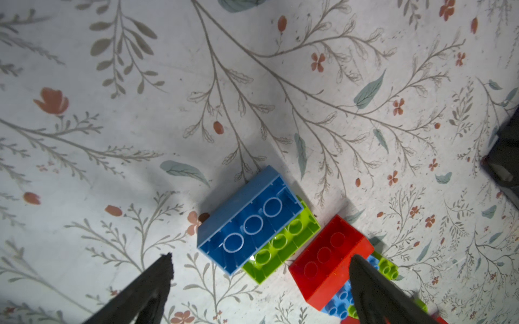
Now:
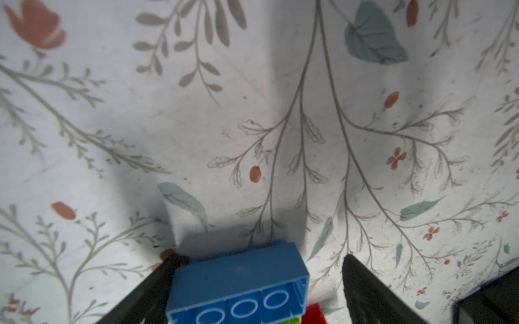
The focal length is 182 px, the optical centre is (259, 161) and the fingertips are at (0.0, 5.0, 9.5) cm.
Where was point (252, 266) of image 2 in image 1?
[245, 192]
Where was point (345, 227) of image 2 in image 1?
[314, 136]
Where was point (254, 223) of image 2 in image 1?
[240, 165]
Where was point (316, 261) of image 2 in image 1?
[309, 176]
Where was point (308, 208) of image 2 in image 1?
[273, 134]
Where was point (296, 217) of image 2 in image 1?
[269, 146]
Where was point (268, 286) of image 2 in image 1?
[255, 196]
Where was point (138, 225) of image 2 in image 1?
[162, 201]
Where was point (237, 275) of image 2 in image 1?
[236, 202]
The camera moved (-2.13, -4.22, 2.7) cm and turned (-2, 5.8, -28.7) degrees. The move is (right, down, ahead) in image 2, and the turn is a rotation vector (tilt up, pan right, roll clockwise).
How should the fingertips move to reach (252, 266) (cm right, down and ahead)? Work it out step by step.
In image 1: (245, 192)
Lens distortion: small
Without the rotation = (245, 192) rotated by (2, -5.8, 28.7) degrees = (215, 171)
Shift in y = 171 - 266 = -95 px
Pixels from centre = 171 - 161 = 10 px
Depth = (focal length * move down - pixels from centre * move ahead) / shift = (182 * (-4.22) - 10 * 2.7) / (-95) = (-768.04 - 27) / (-95) = -795.04 / (-95) = 8.4 cm
Right of the camera: about -0.3 cm
Down from the camera: about 4.5 cm
From the fingertips = (right, down, depth) - fingertips = (-0.3, 4.5, 8.4) - (0.0, 5.0, 9.5) = (-0.3, -0.5, -1.1) cm
Between the fingers? yes
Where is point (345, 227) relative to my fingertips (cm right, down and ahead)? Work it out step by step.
In image 1: (314, 136)
Lens distortion: small, but non-square pixels can throw off triangulation
Estimated depth: about 11.4 cm
Right of the camera: about 5.4 cm
Down from the camera: about 3.9 cm
From the fingertips = (right, down, depth) - fingertips = (5.4, 3.9, 11.4) - (0.0, 5.0, 9.5) = (5.4, -1.1, 1.9) cm
Between the fingers? no
